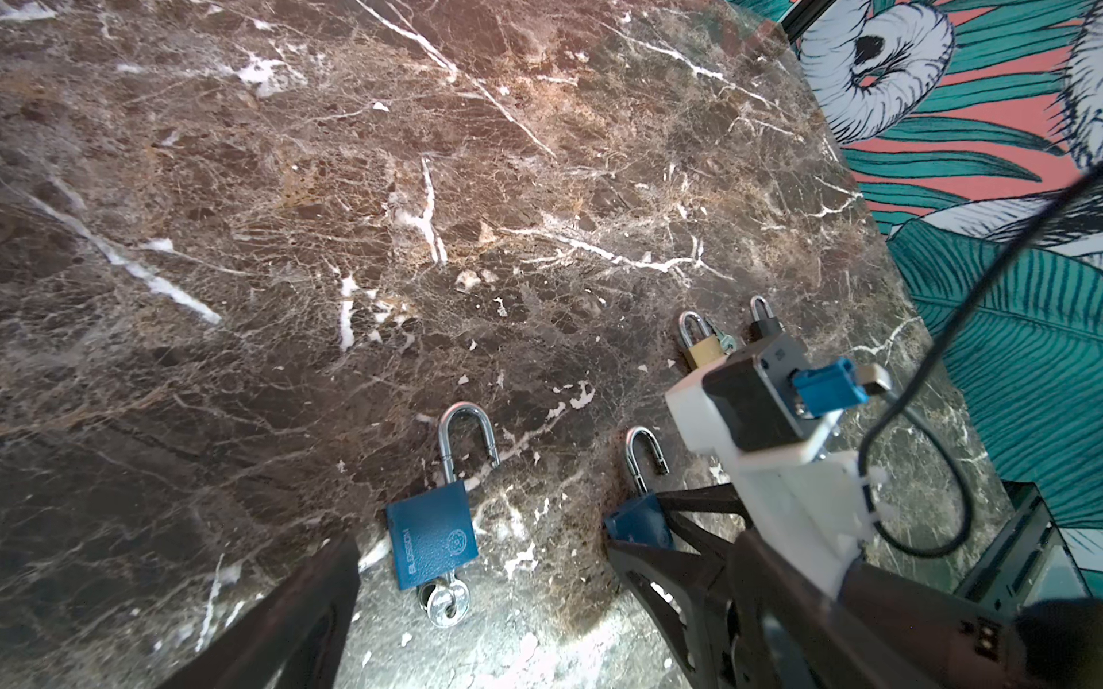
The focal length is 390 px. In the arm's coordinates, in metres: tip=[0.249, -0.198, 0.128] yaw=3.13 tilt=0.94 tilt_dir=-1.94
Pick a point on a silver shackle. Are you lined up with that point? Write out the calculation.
Silver shackle: at (465, 407)
Where the gripper would land if it went straight down: (438, 531)
Error right in the picture ≈ 0.010 m
Error up in the picture ≈ 0.056 m
Picture right, in the arm's axes = (cos(yaw), sin(yaw)) = (cos(3.13), sin(3.13)) = (-1.000, 0.012)
Picture up, in the arm's axes = (-sin(yaw), cos(yaw)) = (-0.012, -1.000)
Move = error right × picture right + error up × picture up = 0.010 × (-1.000, 0.012) + 0.056 × (-0.012, -1.000) = (-0.011, -0.056) m
Target = tip + move = (0.249, -0.198) + (-0.011, -0.056) = (0.238, -0.254) m
Length of the move = √((-0.011)² + (-0.056)²) = 0.057 m
Lined up (within 0.02 m)? 0.057 ≥ 0.02, so no
